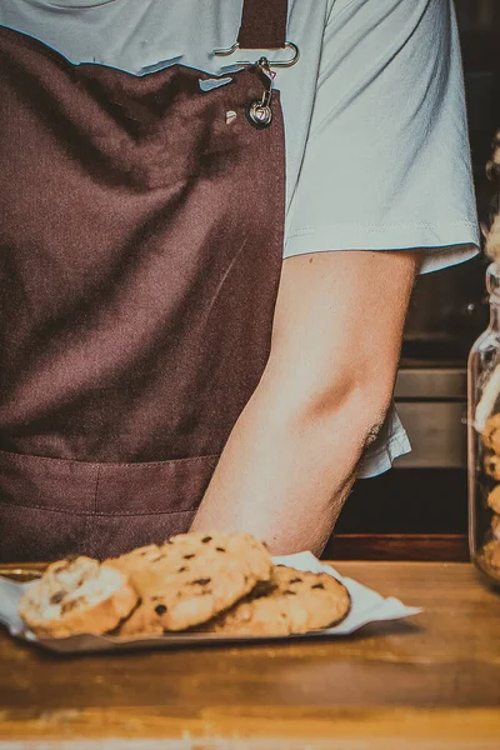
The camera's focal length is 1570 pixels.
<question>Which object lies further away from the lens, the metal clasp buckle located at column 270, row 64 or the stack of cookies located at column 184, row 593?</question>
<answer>the metal clasp buckle</answer>
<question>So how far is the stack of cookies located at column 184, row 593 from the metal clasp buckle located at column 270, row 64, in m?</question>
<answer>0.442 m</answer>
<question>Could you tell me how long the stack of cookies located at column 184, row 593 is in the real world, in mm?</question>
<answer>161 mm</answer>
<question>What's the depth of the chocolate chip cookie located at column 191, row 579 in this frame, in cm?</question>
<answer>78.3 cm</answer>
